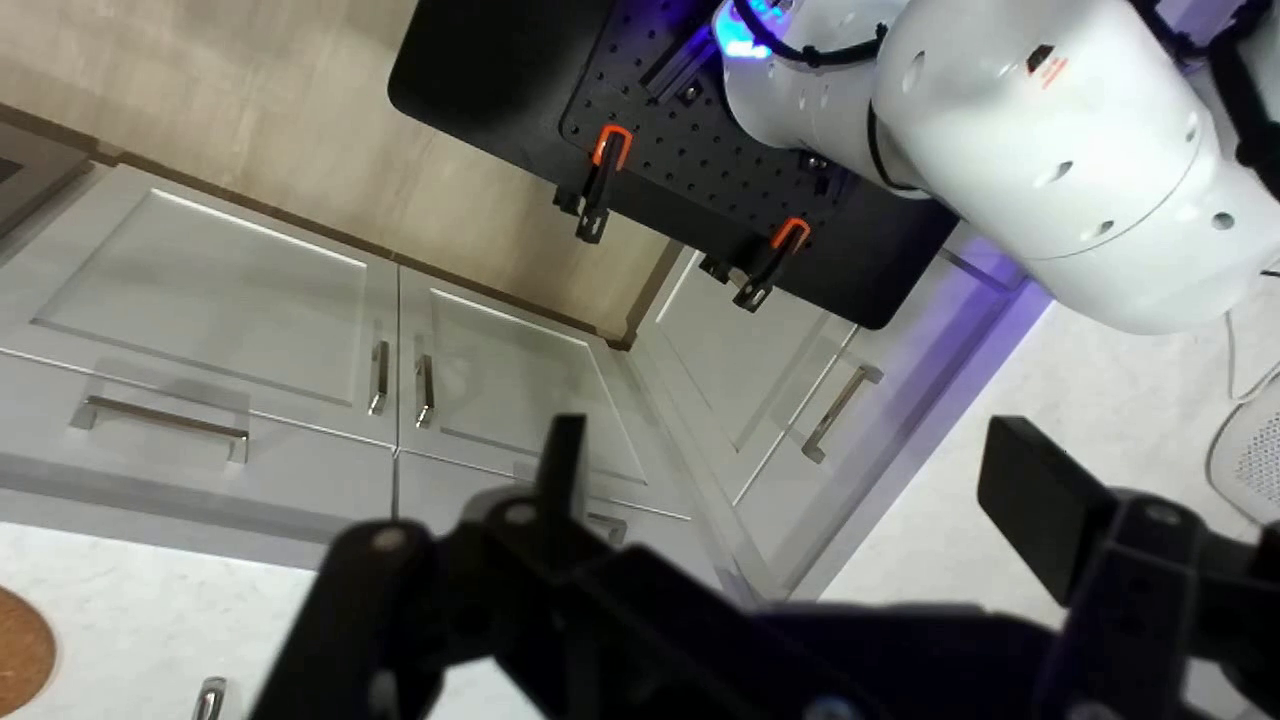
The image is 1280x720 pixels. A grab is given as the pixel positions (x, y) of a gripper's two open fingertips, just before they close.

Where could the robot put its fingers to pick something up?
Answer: [[580, 175], [620, 187]]

